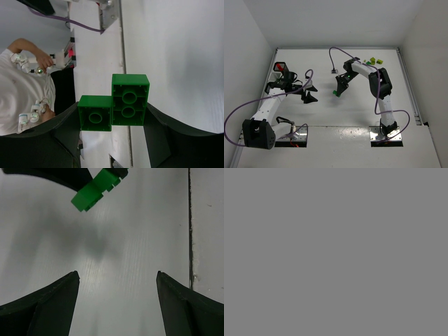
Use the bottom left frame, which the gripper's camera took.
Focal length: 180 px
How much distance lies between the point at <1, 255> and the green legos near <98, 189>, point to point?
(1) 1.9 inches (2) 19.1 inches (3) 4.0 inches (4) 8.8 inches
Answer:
4
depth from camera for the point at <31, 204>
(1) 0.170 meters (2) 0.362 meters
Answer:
2
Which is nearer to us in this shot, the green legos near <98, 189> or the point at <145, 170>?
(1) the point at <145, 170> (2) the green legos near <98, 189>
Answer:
2
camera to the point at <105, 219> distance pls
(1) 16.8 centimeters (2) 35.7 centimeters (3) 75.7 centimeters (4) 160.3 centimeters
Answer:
2
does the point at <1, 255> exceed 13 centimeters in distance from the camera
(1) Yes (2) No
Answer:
1
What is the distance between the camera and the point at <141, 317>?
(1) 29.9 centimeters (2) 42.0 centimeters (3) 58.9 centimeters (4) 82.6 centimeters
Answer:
1
